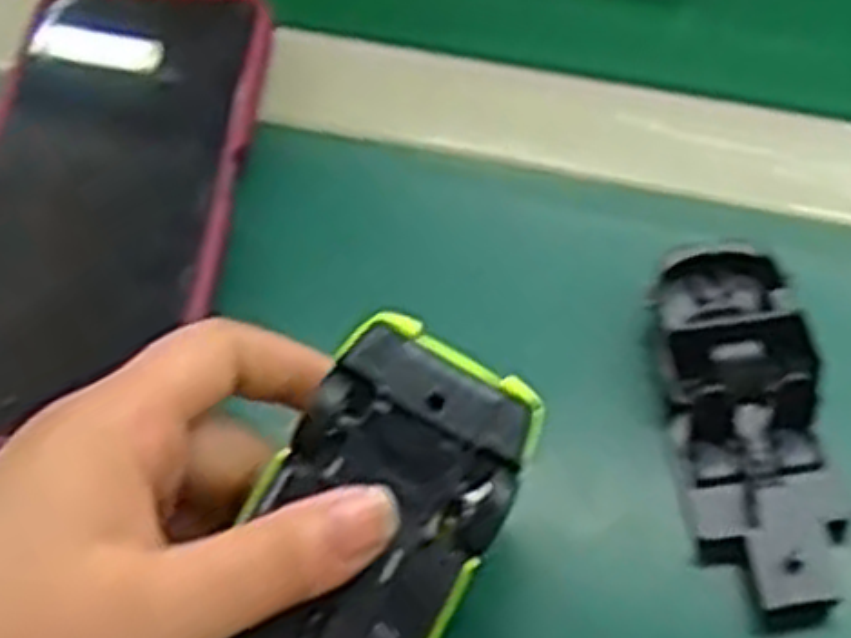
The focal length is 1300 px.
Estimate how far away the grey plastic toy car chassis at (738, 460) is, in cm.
35.2
